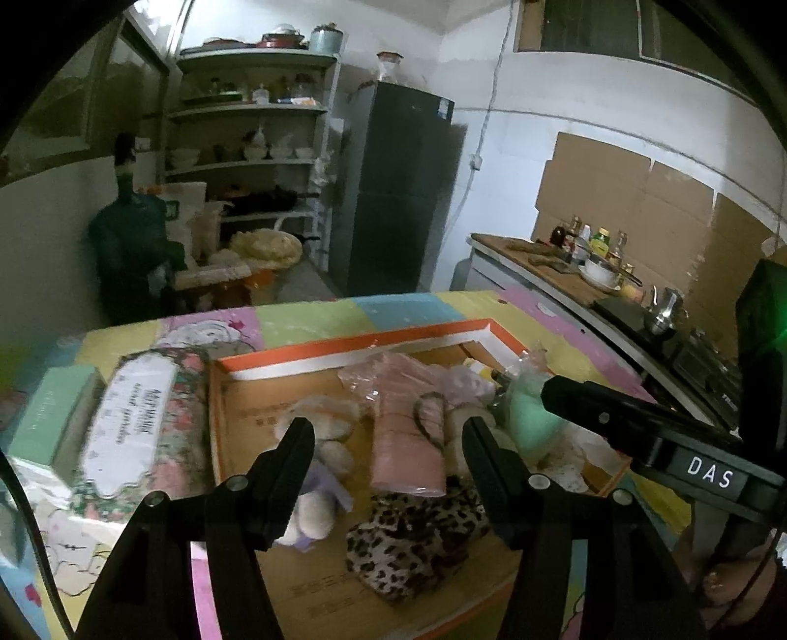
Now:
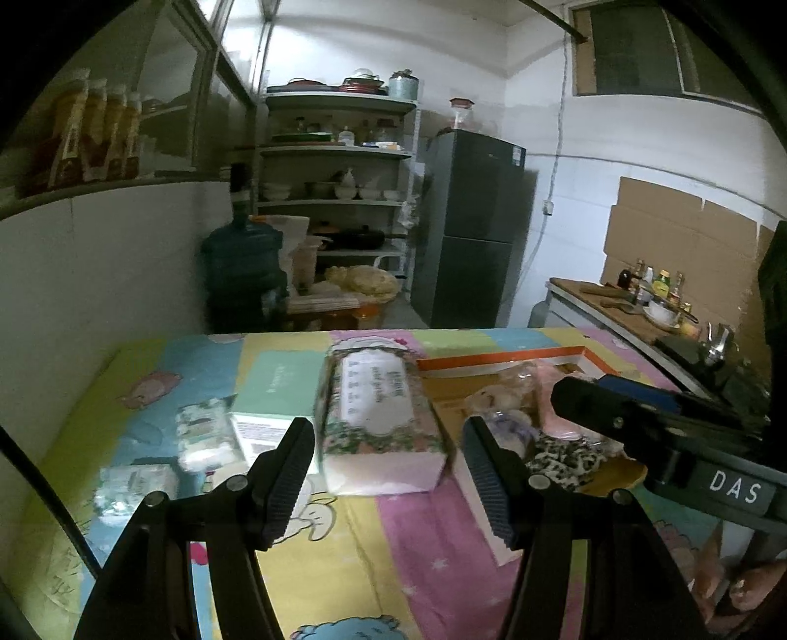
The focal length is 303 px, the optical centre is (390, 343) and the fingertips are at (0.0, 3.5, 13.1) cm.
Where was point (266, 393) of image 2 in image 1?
[29, 430]
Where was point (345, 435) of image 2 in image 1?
[79, 491]
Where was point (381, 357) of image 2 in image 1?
[153, 366]
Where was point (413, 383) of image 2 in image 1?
[173, 409]
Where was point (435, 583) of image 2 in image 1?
out of view
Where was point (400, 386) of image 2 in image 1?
[152, 416]
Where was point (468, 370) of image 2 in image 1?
[306, 364]
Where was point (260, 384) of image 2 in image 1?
[30, 416]
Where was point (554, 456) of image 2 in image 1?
[390, 528]
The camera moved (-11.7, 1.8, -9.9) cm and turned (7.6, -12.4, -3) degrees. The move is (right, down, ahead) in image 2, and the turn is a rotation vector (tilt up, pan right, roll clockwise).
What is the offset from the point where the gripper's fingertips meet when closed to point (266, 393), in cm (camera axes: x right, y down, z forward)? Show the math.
Match in image 1: (29, 430)
Lens distortion: too large to triangulate
Depth ≈ 21.3 cm
Right of the camera ≈ -9.4 cm
Down from the camera ≈ 3.7 cm
Offset = (right, down, depth) - fingertips = (-9.4, 3.7, 21.3) - (0.0, 3.5, 13.1) = (-9.4, 0.2, 8.2) cm
Between the fingers? no
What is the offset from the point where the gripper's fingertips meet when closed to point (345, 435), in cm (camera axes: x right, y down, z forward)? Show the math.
Match in image 1: (79, 491)
Lens distortion: too large to triangulate
Depth ≈ 19.8 cm
Right of the camera ≈ -3.1 cm
Down from the camera ≈ 6.3 cm
Offset = (right, down, depth) - fingertips = (-3.1, 6.3, 19.8) - (0.0, 3.5, 13.1) = (-3.1, 2.8, 6.7) cm
Between the fingers? no
